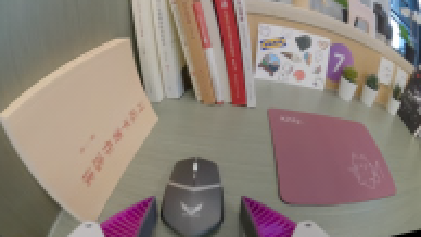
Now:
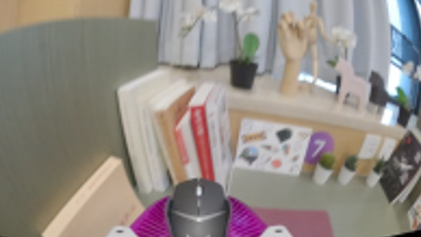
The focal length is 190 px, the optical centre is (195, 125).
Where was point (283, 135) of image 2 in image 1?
[302, 44]
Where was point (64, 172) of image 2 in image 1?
[55, 27]
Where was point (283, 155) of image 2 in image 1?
[305, 65]
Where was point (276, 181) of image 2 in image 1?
[303, 92]
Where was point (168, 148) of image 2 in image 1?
[185, 28]
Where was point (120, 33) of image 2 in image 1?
out of view
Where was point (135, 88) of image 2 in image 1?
out of view
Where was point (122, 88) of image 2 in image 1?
out of view
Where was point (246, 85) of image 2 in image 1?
out of view
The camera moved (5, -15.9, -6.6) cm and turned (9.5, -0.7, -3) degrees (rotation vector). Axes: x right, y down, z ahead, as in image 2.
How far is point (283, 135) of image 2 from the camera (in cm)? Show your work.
Match in image 1: (302, 44)
Lens distortion: too large to triangulate
Depth ≈ 49.7 cm
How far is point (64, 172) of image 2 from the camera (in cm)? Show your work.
Match in image 1: (55, 27)
Lens distortion: too large to triangulate
Depth ≈ 22.4 cm
